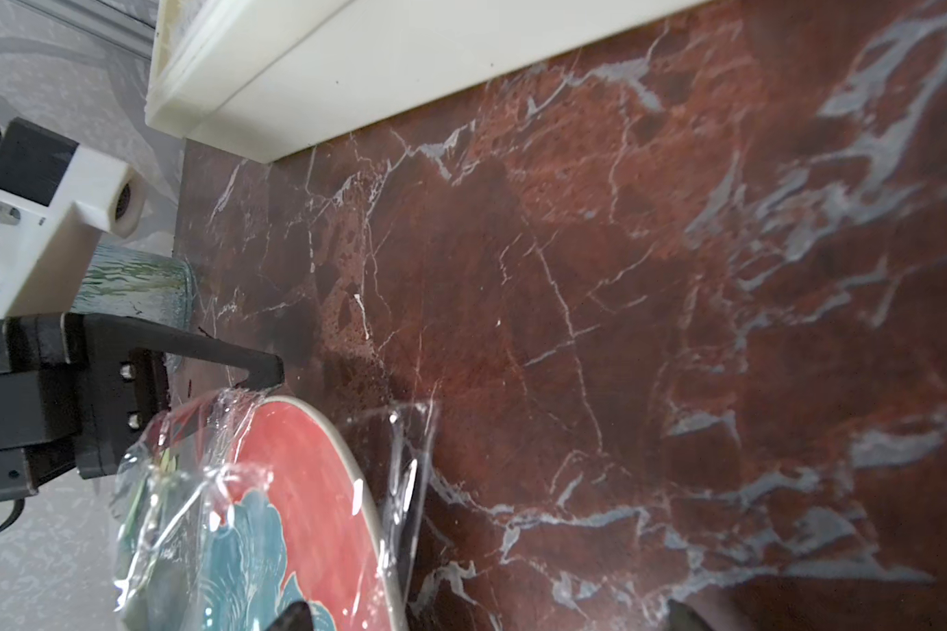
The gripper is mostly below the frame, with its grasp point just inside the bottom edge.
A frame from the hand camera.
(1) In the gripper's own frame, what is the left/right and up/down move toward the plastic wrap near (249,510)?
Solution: 135 mm left, 101 mm down
